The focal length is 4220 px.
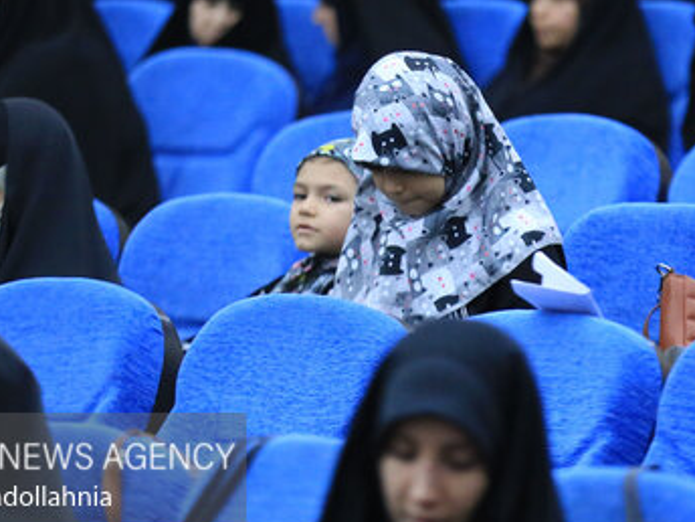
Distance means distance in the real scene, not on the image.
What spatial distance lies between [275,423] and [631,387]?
0.64m

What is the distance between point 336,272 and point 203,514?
256cm

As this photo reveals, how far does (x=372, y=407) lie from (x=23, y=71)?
727cm

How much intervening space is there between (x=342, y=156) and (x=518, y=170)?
914mm

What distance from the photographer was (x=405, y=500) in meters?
4.92

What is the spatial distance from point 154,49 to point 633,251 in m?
6.46

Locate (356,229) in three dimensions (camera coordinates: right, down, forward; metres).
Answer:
(0.02, -0.06, 8.25)

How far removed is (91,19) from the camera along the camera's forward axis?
13.0 meters

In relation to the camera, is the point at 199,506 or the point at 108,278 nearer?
the point at 199,506

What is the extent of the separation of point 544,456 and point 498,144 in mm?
3096

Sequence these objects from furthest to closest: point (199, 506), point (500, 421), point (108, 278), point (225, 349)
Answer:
point (108, 278), point (225, 349), point (199, 506), point (500, 421)

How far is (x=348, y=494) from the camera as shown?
514cm

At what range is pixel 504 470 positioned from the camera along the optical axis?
4.95 meters

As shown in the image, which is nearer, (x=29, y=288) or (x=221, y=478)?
(x=221, y=478)

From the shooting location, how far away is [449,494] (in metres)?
4.92

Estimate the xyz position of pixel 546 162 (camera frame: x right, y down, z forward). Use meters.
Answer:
(0.47, -0.23, 9.90)

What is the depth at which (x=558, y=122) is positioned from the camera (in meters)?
9.91

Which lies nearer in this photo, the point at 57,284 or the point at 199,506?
the point at 199,506

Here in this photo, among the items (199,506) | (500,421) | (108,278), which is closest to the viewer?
(500,421)

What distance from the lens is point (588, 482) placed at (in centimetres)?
532

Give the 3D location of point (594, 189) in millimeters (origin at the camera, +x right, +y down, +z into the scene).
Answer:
(572, -166, 9748)

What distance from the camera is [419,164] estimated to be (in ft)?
25.5

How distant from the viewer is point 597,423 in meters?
6.62
